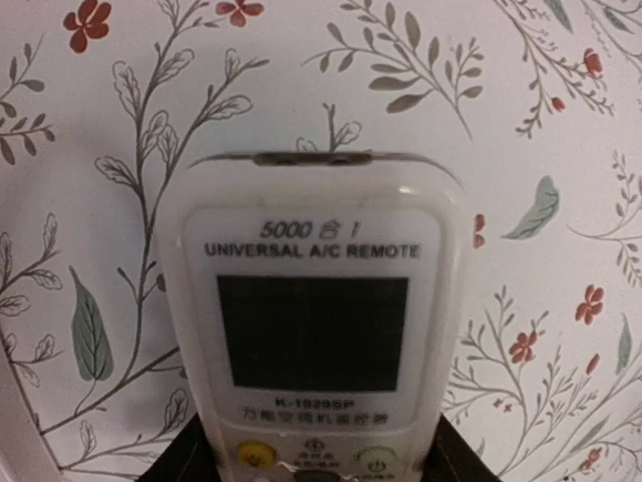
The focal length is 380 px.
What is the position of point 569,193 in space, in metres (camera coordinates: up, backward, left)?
(0.016, -0.112, -0.087)

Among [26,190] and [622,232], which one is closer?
[26,190]

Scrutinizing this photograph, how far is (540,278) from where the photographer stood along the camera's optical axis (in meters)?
0.115

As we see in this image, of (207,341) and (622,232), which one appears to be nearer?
(207,341)

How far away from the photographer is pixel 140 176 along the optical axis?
0.299ft

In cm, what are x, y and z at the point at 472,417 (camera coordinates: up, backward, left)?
(-6.3, -11.8, -5.4)

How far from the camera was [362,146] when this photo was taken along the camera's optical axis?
0.099m

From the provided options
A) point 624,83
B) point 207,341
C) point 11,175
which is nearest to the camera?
point 207,341

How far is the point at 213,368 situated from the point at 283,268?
0.024 metres

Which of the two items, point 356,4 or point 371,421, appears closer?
point 371,421

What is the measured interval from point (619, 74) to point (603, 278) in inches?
3.30

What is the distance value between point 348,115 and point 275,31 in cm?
3.1

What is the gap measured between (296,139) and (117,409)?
9.8cm

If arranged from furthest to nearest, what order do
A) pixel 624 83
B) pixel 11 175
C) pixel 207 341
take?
1. pixel 624 83
2. pixel 11 175
3. pixel 207 341

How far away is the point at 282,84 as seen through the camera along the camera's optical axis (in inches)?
3.69

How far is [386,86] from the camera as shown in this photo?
3.85 inches

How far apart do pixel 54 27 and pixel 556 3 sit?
171 millimetres

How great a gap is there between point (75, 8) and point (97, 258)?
75 millimetres

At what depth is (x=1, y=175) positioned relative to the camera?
8.4 cm

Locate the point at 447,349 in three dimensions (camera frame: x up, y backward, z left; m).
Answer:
(-0.019, -0.062, -0.022)

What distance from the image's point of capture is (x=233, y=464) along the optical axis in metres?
0.072

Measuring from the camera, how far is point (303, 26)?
9.2cm

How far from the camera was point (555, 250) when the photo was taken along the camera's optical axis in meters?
0.114
